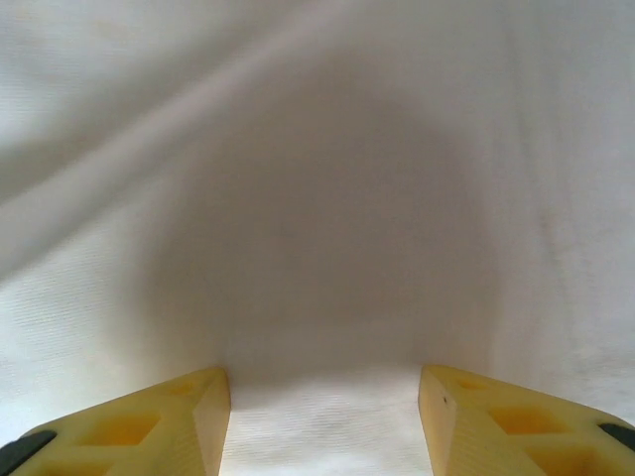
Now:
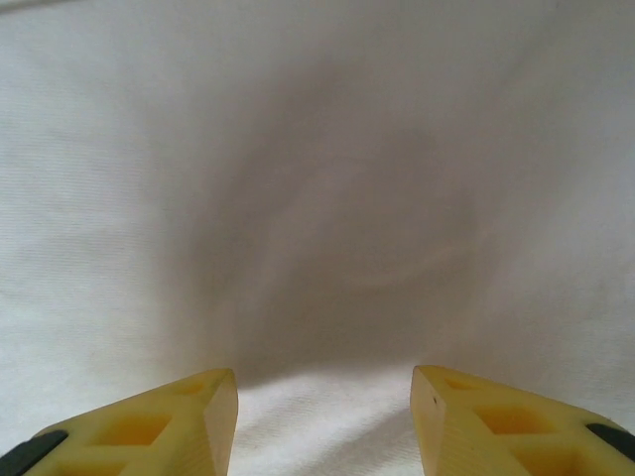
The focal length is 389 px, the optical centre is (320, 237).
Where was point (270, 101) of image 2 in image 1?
[205, 346]
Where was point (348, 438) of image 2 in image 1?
out of view
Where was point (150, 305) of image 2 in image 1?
out of view
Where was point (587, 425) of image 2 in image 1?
on the gripper
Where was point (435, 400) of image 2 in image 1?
on the gripper
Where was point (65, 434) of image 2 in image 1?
on the gripper
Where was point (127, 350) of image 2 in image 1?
out of view
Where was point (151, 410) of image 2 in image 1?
on the gripper
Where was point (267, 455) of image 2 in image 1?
out of view
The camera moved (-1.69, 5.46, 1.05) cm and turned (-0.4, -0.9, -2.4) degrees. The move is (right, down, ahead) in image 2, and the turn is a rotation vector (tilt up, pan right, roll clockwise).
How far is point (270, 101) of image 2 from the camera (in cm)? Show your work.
In image 1: (205, 346)
Lens distortion: small
Without the rotation = (205, 346) rotated by (0.4, 0.9, 2.4) degrees = (207, 338)
Shift in y = 338 - 101 = 237 px
Pixels from centre = 338 - 237 = 101 px
Depth = (focal length × move down - pixels from centre × move ahead) / shift = (389 × 5.46 - 101 × 1.05) / 237 = (2123.94 - 106.05) / 237 = 2017.89 / 237 = 8.5 cm
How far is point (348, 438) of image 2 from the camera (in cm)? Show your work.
In image 1: out of view, so can't triangulate
Depth by eye ≈ 10.9 cm
